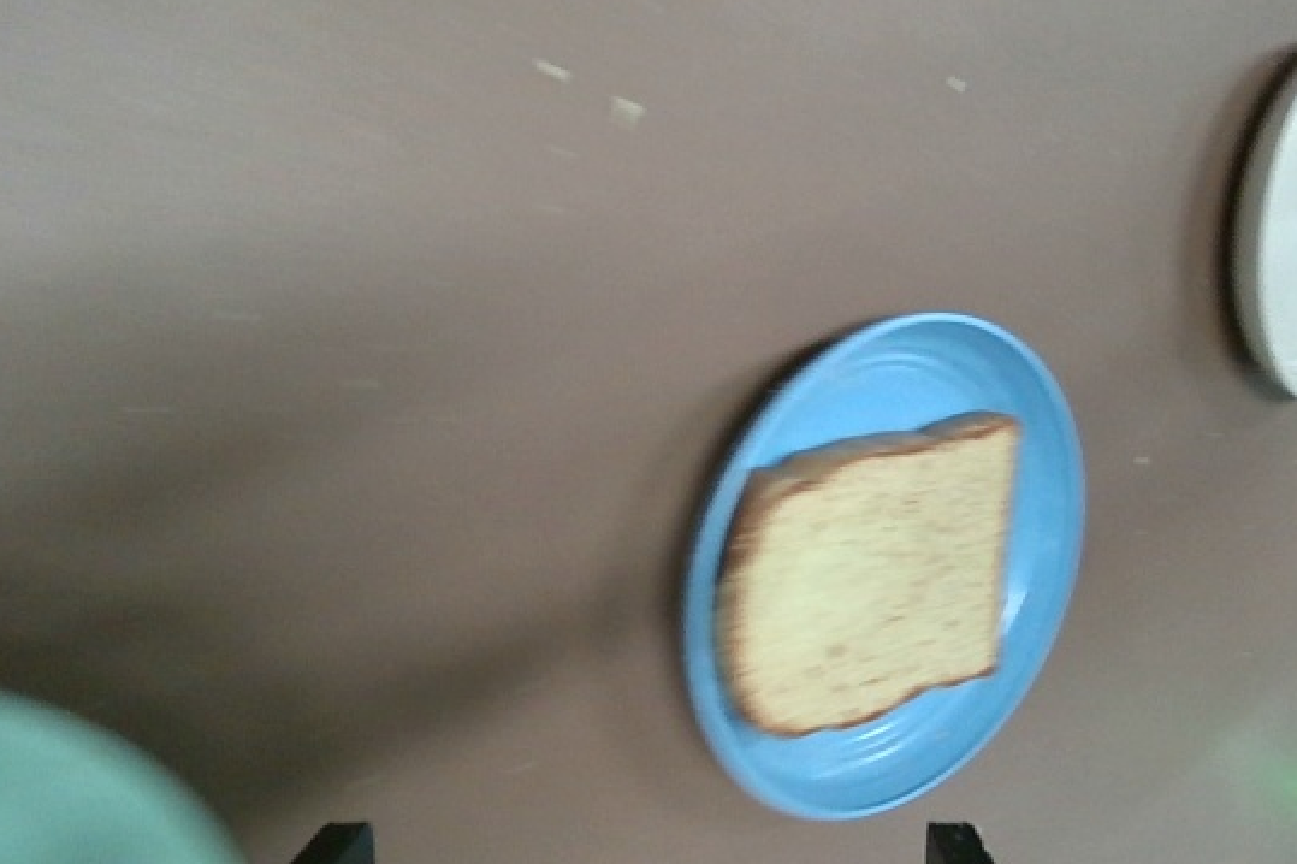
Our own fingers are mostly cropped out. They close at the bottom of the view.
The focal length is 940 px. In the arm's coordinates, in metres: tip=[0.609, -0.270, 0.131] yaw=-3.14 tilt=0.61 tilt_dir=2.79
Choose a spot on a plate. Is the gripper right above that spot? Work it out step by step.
Plate: pixel (766, 732)
Where the gripper would land: (429, 601)
Gap right in the image ≈ 0.105 m
Gap up in the image ≈ -0.068 m
Image right, in the arm's axes = (cos(yaw), sin(yaw)) = (cos(-3.14), sin(-3.14)) = (-1.000, -0.002)
Image up, in the arm's axes = (-sin(yaw), cos(yaw)) = (0.002, -1.000)
Move = gap right · image right + gap up · image up = 0.105 · (-1.000, -0.002) + (-0.068) · (0.002, -1.000) = (-0.105, 0.068) m
New position = tip + move = (0.609, -0.270) + (-0.105, 0.068) = (0.504, -0.202) m
Length of the move = √((-0.105)² + 0.068²) = 0.125 m
Lined up (within 0.02 m)? 0.125 ≥ 0.02, so no
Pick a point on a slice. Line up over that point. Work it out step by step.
Slice: pixel (874, 576)
Where the gripper would land: (429, 601)
Gap right in the image ≈ 0.151 m
Gap up in the image ≈ -0.019 m (measured in the arm's xy plane; from this camera angle, the point appears above the landing spot)
Image right, in the arm's axes = (cos(yaw), sin(yaw)) = (cos(-3.14), sin(-3.14)) = (-1.000, -0.002)
Image up, in the arm's axes = (-sin(yaw), cos(yaw)) = (0.002, -1.000)
Move = gap right · image right + gap up · image up = 0.151 · (-1.000, -0.002) + (-0.019) · (0.002, -1.000) = (-0.151, 0.019) m
New position = tip + move = (0.609, -0.270) + (-0.151, 0.019) = (0.458, -0.251) m
Length of the move = √((-0.151)² + 0.019²) = 0.152 m
Lined up before moving (within 0.02 m)? 0.152 ≥ 0.02, so no
